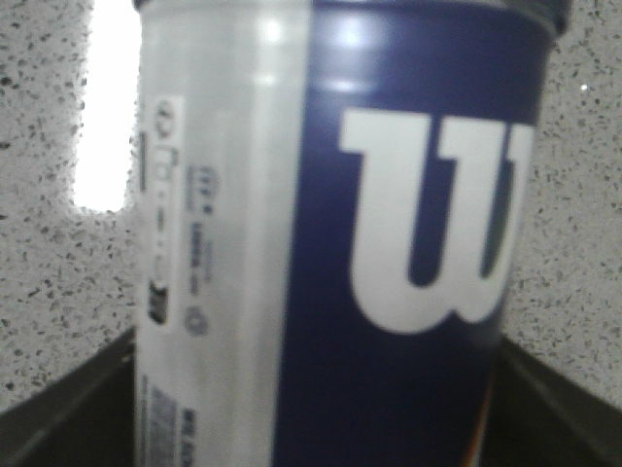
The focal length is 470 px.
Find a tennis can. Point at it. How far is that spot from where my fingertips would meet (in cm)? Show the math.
Where the fingertips would meet: at (317, 352), depth ≈ 11.7 cm
Tennis can: at (331, 242), depth ≈ 6.6 cm
Forward = object depth - fingertip depth = 6.6 - 11.7 = -5.1 cm
Right of the fingertips ≈ 0.2 cm
Down from the fingertips ≈ -2.9 cm
Straight-line distance = √(forward² + right² + down²) = √((-5.1)² + 0.2² + (-2.9)²) = 5.9 cm
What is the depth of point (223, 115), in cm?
6.5
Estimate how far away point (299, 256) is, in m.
0.066
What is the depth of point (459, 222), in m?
0.070
